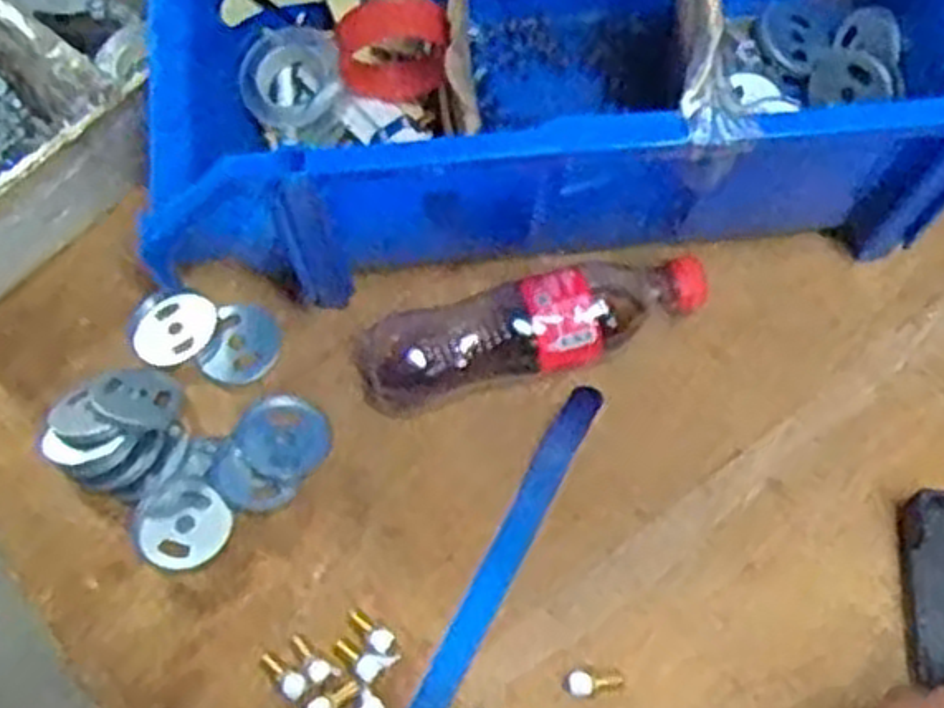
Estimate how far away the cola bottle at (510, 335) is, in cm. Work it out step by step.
Edge pixels: (359, 373), (708, 282)
Physical size ~ 20.0 cm
Size in the image = sqrt((708 - 359)**2 + (373 - 282)**2) = 361 px
Focal length ~ 1160 px
Distance from the camera = focal length * physical size / size in the image = 1160 * 20.0 / 361 = 64.3 cm
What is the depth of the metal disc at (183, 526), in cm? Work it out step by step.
Edge pixels: (131, 525), (235, 525)
Physical size ~ 5.5 cm
Size in the image = 235 - 131 = 104 px
Distance from the camera = focal length * physical size / size in the image = 1160 * 5.5 / 104 = 61.3 cm
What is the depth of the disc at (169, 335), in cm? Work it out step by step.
Edge pixels: (129, 327), (217, 327)
Physical size ~ 5.1 cm
Size in the image = 217 - 129 = 88 px
Distance from the camera = focal length * physical size / size in the image = 1160 * 5.1 / 88 = 67.2 cm
